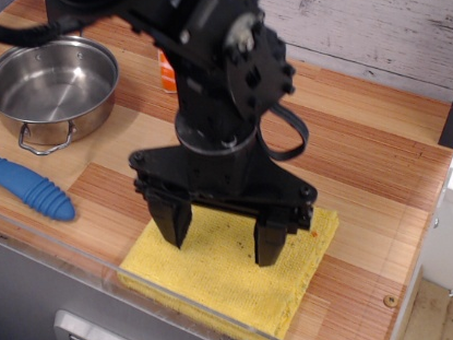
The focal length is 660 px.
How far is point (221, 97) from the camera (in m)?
0.282
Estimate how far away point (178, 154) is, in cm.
36.2
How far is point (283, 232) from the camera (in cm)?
34.9
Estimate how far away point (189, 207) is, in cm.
40.7
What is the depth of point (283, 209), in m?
0.347
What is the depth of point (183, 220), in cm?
40.0
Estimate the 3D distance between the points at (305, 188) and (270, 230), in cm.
3.0
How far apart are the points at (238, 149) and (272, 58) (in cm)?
4.9
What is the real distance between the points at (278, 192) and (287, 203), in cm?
1.2
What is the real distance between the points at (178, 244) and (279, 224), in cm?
7.7
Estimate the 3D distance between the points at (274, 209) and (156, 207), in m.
0.066
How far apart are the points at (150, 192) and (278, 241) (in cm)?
7.4
